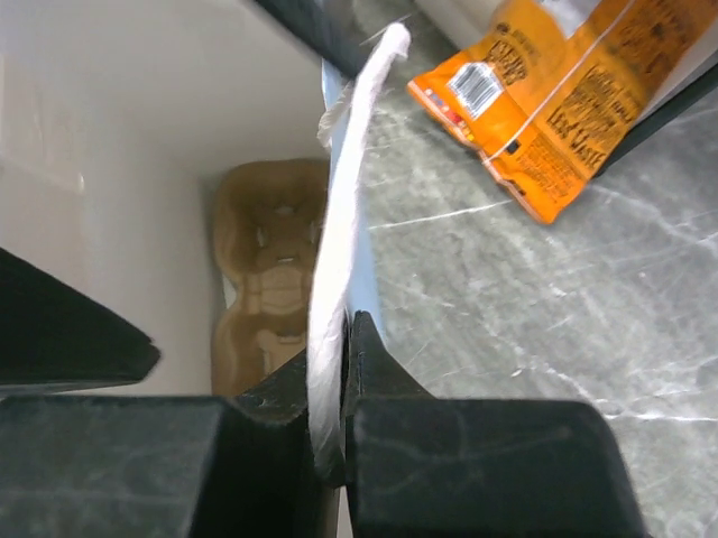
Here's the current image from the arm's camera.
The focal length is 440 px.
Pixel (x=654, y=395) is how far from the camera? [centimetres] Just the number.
40.5
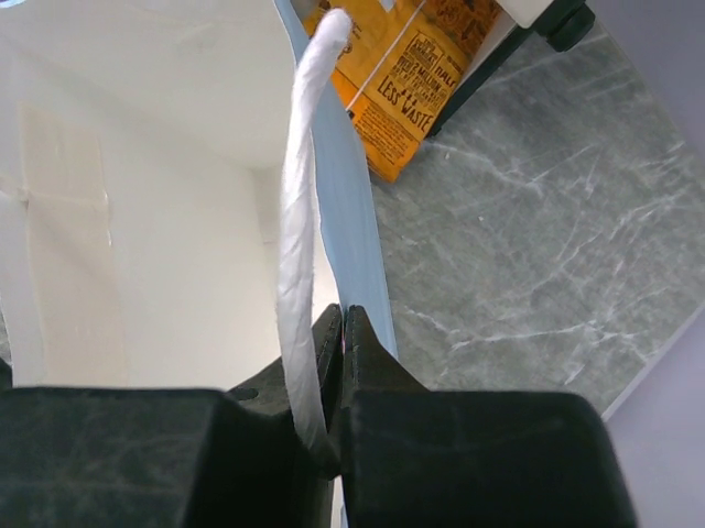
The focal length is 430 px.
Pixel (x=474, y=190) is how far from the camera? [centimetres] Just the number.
47.1
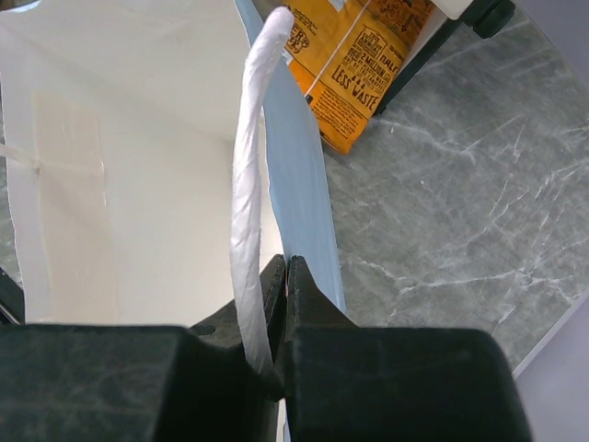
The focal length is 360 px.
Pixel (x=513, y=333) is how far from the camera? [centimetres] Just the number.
47.6
